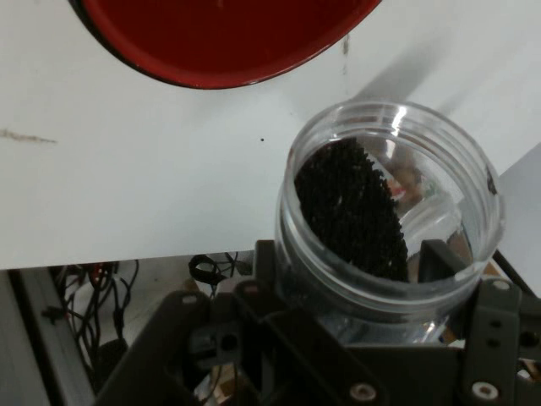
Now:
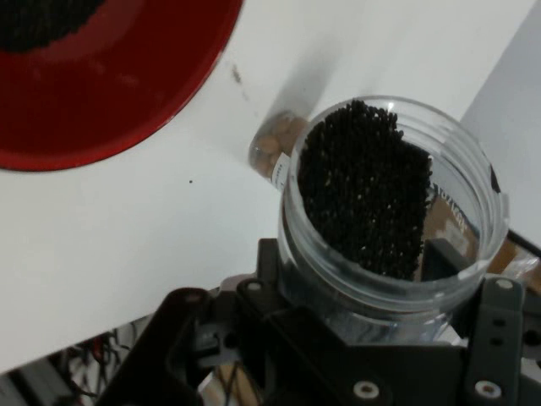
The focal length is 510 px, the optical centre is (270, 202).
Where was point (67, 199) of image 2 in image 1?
[149, 119]
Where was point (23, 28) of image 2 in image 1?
out of view
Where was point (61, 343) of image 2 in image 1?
[88, 258]
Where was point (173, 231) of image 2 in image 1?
[227, 183]
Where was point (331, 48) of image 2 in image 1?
[439, 48]
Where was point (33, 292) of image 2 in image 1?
[84, 200]
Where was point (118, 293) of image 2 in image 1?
[156, 227]
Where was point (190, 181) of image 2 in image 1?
[262, 139]
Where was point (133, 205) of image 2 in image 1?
[203, 146]
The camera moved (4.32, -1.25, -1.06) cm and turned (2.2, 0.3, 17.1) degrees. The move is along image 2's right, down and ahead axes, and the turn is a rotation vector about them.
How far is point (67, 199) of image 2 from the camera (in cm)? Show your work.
In image 1: (149, 119)
Lens distortion: small
Corrected for the turn = (149, 119) rotated by (-2.2, -0.3, -17.1) degrees = (131, 178)
Shift in x = 131 - 67 = 64 px
Pixels from centre = 131 - 270 = -139 px
Depth = (focal length * move right - pixels from centre * move ahead) / shift = (510 * 4.32 - (-139) * (-1.06)) / 64 = (2203.2 - 147.34) / 64 = 2055.86 / 64 = 32.1 cm
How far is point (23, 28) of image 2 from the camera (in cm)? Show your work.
In image 1: out of view, so can't triangulate
Depth by eye: about 23.1 cm
